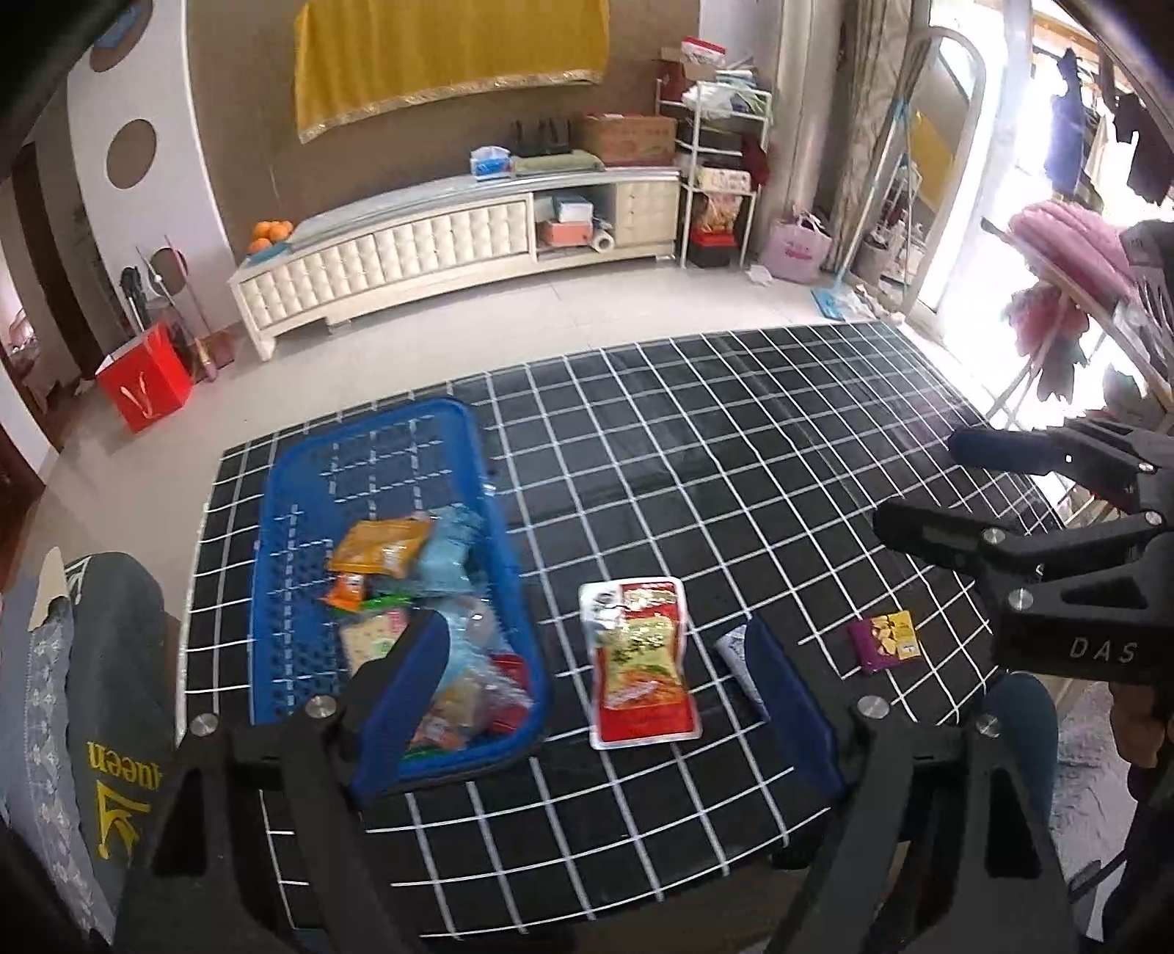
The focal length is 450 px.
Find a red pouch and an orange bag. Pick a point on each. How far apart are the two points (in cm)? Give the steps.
Red pouch: pixel (642, 664), depth: about 31.2 cm
Orange bag: pixel (378, 547), depth: about 33.1 cm
Offset in the image plane: about 22.4 cm
Depth offset = 33.1 - 31.2 = 1.9 cm
Total distance = sqrt(offset in the image plane^2 + depth offset^2) = sqrt(22.4^2 + 1.9^2) = 22.5 cm
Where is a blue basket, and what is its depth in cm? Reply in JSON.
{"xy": [293, 529], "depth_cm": 28.9}
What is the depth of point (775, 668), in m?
0.090
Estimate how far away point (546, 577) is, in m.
0.375
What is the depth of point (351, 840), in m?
0.041
